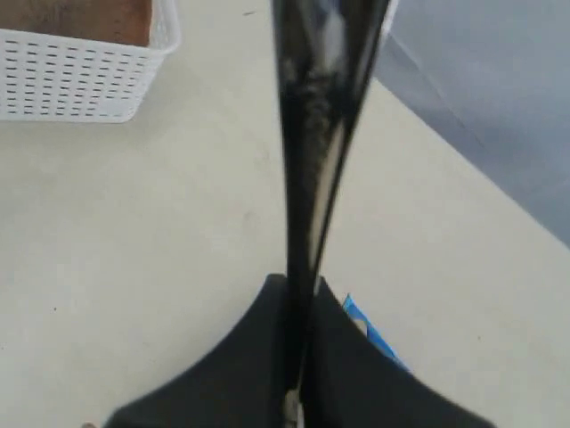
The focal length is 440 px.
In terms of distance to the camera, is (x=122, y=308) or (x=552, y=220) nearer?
(x=122, y=308)

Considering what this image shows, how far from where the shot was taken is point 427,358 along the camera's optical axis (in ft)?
1.23

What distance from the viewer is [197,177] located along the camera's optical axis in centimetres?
35.4

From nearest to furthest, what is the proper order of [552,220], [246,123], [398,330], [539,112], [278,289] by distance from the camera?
[278,289] → [398,330] → [246,123] → [539,112] → [552,220]

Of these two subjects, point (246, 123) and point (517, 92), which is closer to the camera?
point (246, 123)

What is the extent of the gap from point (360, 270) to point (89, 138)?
24.4 cm

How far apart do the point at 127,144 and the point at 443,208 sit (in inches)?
13.11

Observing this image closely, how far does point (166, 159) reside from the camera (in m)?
0.35

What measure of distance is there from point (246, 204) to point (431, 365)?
0.21 meters

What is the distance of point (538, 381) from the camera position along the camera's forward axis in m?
0.42

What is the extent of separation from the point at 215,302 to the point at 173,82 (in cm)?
19.7

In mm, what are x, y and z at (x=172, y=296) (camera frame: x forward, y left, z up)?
(301, 76, -68)

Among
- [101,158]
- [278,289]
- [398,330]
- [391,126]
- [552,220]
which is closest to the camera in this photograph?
[278,289]

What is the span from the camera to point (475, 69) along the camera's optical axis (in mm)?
634

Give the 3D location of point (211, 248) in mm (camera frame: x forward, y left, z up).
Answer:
(331, 55, -39)

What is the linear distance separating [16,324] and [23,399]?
0.134 ft

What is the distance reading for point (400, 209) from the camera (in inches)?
17.72

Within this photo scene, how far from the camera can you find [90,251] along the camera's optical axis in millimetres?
290

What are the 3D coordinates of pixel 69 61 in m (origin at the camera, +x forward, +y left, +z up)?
(0.261, 0.126, 0.080)

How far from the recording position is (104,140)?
331 mm

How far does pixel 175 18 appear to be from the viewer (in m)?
0.28

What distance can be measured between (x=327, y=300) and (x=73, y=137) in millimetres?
281

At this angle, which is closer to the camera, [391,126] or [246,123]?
[246,123]
